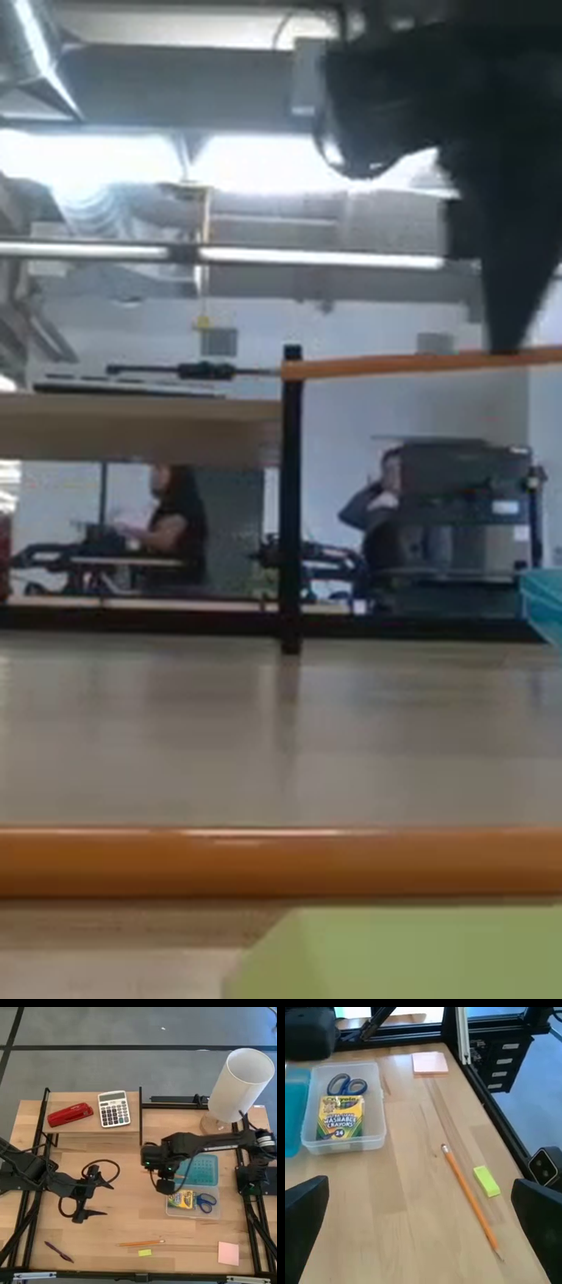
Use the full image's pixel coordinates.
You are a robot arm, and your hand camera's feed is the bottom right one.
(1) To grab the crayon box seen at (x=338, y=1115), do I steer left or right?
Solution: left
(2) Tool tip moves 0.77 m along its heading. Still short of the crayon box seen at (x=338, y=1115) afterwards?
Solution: No.
